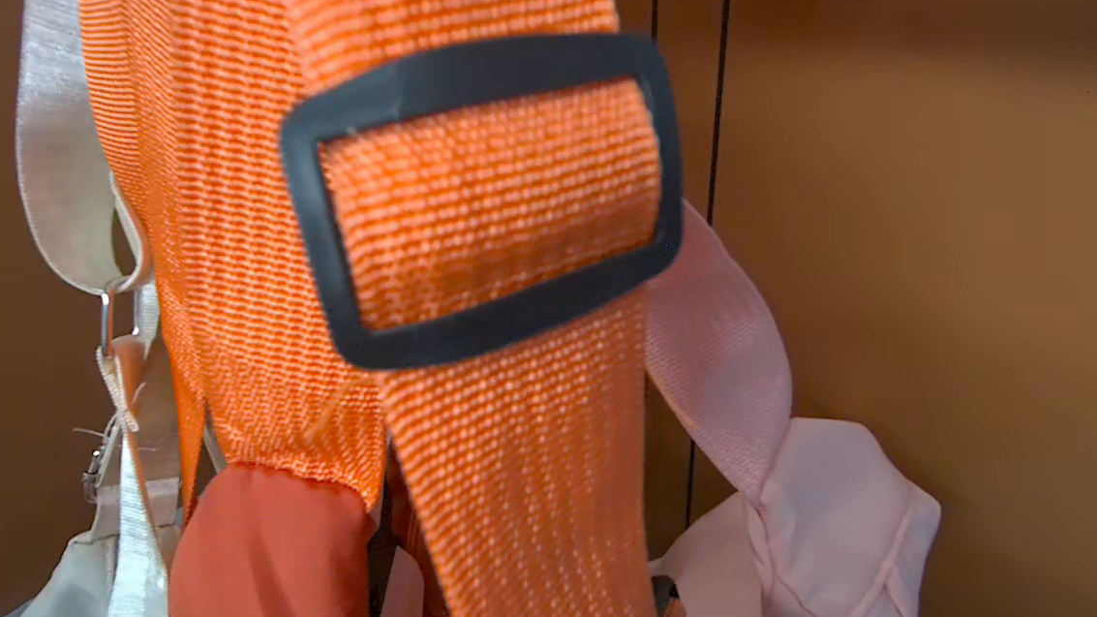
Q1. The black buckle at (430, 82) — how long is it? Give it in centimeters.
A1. 4.5

